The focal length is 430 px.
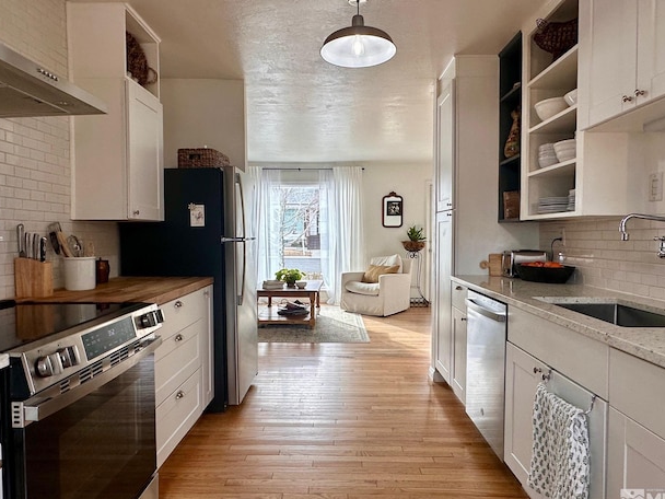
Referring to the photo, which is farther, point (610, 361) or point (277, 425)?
point (277, 425)

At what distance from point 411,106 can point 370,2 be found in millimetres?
1919

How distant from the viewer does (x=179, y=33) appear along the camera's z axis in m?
2.60

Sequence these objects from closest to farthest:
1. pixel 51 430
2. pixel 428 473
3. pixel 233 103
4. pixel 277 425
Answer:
pixel 51 430
pixel 428 473
pixel 277 425
pixel 233 103

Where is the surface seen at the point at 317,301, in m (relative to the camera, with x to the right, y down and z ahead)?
(-0.21, 0.75, 6.19)

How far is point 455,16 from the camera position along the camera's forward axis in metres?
2.41

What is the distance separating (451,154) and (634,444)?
2.25 metres

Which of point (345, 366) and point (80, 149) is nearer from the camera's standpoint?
point (80, 149)

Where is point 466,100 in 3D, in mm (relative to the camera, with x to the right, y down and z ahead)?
(940, -1047, 2979)

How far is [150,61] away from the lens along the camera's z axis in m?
2.68

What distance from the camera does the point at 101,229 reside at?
2.64 m

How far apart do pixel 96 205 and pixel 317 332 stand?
320 cm

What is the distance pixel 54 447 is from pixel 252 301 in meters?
2.10

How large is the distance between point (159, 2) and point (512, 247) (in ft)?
8.72

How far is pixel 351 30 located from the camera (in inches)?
78.8

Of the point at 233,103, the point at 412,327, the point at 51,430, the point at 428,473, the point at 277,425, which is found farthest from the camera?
the point at 412,327

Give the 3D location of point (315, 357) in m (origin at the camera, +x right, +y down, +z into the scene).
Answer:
(-0.16, 1.03, 4.09)

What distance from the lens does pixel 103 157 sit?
7.72 feet

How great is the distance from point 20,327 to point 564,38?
2714mm

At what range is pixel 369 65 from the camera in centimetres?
216

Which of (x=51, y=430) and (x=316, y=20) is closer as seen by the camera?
(x=51, y=430)

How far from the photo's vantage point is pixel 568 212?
2.11 m

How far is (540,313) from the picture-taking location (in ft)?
5.36
